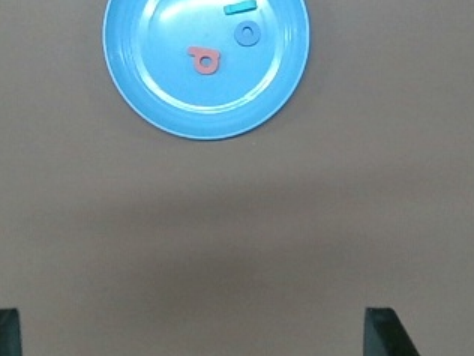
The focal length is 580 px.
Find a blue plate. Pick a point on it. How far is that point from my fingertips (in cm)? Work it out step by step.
Where the fingertips would meet: pixel (194, 321), depth ≈ 16.4 cm
Blue plate: pixel (204, 23), depth ≈ 57.3 cm
Forward = object depth - fingertip depth = 57.3 - 16.4 = 40.9 cm
Right of the fingertips ≈ -1.6 cm
Down from the fingertips ≈ -13.9 cm
Straight-line distance = √(forward² + right² + down²) = √(40.9² + (-1.6)² + (-13.9)²) = 43.2 cm
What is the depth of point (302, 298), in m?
0.599
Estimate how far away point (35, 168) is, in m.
0.590
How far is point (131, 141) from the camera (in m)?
0.588
